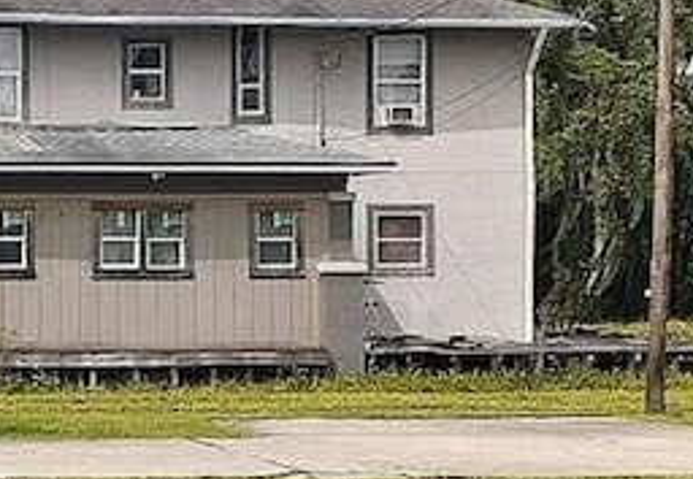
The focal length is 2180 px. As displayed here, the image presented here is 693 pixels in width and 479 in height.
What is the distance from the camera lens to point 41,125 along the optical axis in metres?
32.2

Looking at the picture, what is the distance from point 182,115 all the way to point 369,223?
3362 mm

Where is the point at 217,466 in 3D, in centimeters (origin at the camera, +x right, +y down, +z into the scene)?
(-96, 169, 1617)

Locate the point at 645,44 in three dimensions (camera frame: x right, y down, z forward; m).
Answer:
(6.47, -4.22, 47.91)

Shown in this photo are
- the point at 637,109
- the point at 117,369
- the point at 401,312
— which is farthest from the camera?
the point at 637,109

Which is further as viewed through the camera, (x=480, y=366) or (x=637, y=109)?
(x=637, y=109)

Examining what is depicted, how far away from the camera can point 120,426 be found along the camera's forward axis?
21.4 m

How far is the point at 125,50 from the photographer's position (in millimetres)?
32678

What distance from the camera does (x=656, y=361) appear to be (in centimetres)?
2519

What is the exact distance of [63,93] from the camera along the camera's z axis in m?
32.3

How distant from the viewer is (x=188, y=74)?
3290 centimetres

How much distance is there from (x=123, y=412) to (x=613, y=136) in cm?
2421

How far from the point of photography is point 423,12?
33.8 metres

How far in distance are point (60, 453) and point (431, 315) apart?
55.2ft

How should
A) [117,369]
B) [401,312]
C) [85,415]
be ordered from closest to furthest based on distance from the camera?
[85,415] → [117,369] → [401,312]

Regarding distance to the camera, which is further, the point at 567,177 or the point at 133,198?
the point at 567,177

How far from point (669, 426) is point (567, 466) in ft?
19.9

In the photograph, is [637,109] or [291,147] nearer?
[291,147]

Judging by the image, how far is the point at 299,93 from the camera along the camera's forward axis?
33325 millimetres

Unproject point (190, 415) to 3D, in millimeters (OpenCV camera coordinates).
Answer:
(-1671, 1891, 23335)

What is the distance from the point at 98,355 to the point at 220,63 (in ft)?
20.2

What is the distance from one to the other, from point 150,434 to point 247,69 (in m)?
13.5

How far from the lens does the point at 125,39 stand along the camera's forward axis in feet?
107
